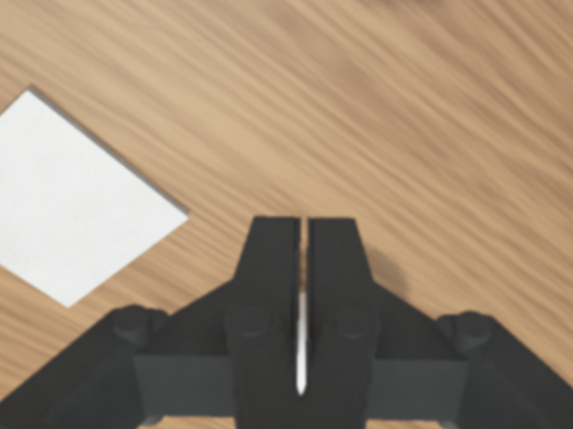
- Say how far point 54,57 is from the tile seen at 49,201.
A: 19 cm
B: 9 cm
C: 4 cm
D: 2 cm
- C
- I want to know how far point 438,237 is from point 548,248.
A: 6 cm
B: 13 cm
C: 3 cm
- C
- How far does the camera sit from point 438,237?
A: 9 cm
B: 19 cm
C: 39 cm
- B
- Estimate the distance that separates point 542,158 and point 185,52.
A: 13 cm
B: 20 cm
C: 9 cm
- C
- Need depth of the tile seen at 49,201 from the camera.
A: 43 cm
B: 18 cm
C: 11 cm
D: 28 cm
- B
